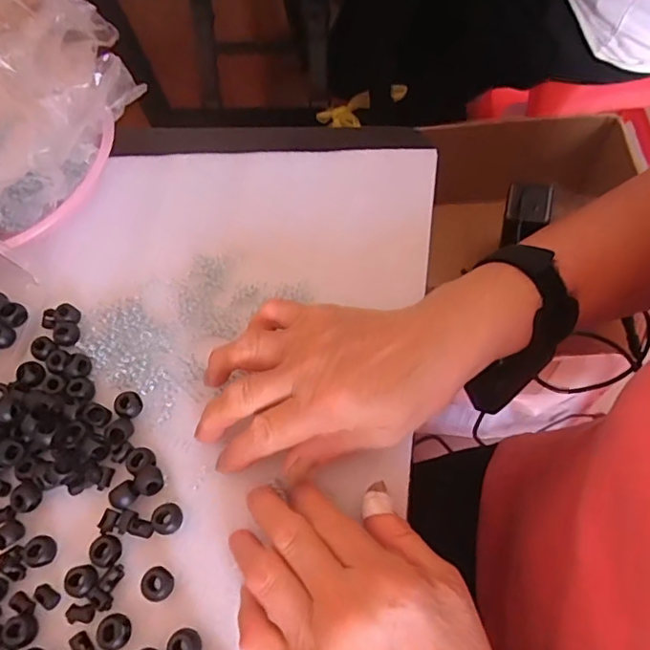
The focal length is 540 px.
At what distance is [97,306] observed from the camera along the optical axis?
0.399 metres

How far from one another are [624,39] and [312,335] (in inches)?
28.33

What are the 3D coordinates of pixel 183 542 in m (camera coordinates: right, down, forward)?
(-0.083, 0.128, 0.318)

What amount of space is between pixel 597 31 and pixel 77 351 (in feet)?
2.526

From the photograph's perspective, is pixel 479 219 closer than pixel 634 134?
Yes

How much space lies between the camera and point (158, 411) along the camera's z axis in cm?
35.6

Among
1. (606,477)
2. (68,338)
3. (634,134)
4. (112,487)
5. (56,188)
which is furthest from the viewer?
(634,134)

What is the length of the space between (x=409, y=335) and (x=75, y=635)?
0.817 ft

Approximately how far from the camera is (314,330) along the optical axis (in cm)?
30.7

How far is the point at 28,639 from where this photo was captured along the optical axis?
0.992 ft

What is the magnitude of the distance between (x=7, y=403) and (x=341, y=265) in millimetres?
241

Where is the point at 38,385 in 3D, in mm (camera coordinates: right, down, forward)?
(-197, 42, 373)

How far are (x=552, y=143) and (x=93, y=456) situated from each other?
0.616 metres

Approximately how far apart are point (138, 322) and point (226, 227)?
0.313ft

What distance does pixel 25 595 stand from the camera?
0.313 meters

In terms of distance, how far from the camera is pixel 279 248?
0.396m

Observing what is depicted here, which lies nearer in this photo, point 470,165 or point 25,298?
point 25,298

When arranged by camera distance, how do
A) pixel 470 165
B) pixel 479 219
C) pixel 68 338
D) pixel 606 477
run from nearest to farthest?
pixel 606 477
pixel 68 338
pixel 470 165
pixel 479 219

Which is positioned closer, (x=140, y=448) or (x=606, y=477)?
(x=606, y=477)

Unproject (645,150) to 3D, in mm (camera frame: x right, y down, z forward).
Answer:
(566, -308, 957)

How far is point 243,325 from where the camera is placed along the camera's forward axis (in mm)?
375

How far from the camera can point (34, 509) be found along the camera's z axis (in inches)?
13.27

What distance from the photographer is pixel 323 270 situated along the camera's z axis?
0.386 m
